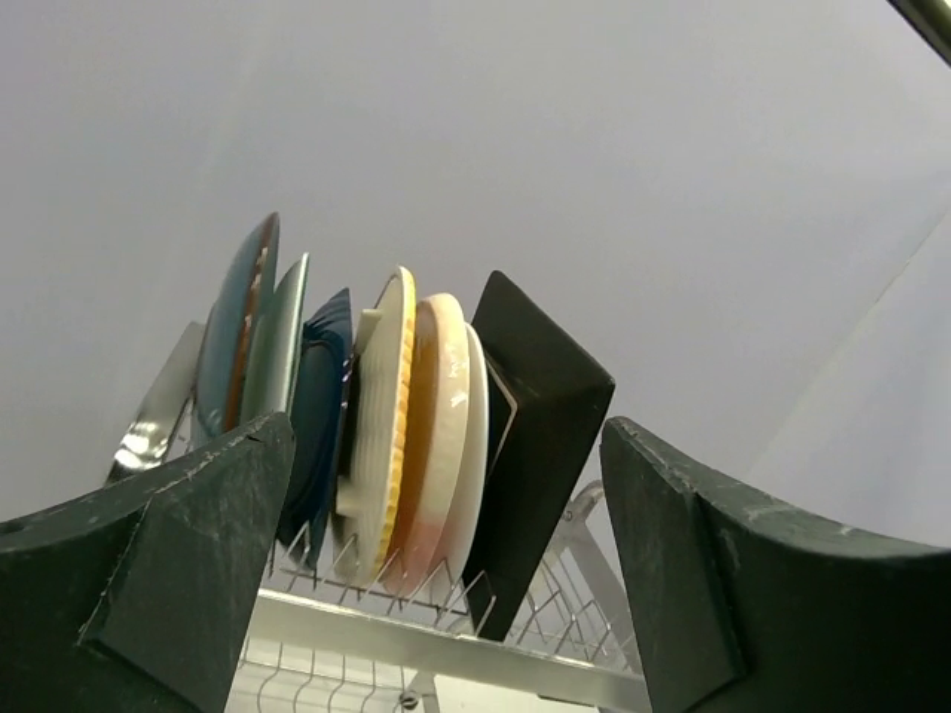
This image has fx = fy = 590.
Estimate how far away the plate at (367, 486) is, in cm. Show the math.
Real size ~ 18.5 cm
Opposite edges: (355, 584), (396, 268)
Size in the image = sqrt((396 - 355)**2 + (584 - 268)**2) = 319 px
Distance from the camera = focal length * real size / size in the image = 590 * 18.5 / 319 = 34.2 cm
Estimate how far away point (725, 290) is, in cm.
72.9
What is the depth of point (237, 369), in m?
0.28
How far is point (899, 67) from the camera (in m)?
0.66
